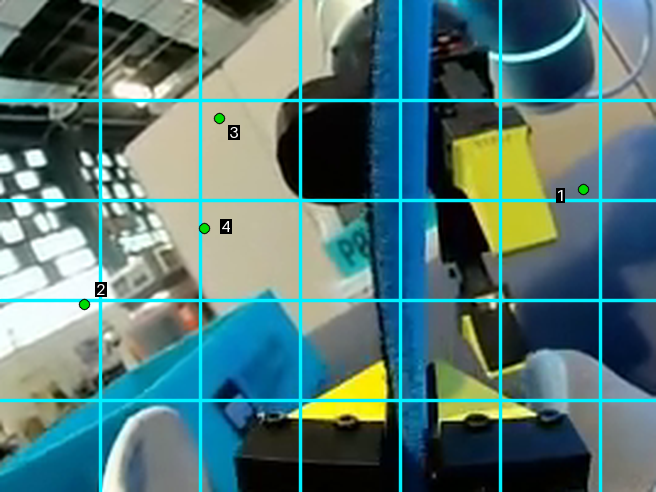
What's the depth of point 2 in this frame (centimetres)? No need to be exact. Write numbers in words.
Seven hundred ninety centimetres.

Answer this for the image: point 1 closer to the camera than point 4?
Yes.

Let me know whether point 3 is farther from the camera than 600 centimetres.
No.

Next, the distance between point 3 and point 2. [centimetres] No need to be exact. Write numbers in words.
Six hundred sixty-six centimetres.

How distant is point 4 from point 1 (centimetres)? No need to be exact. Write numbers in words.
Two hundred twenty centimetres.

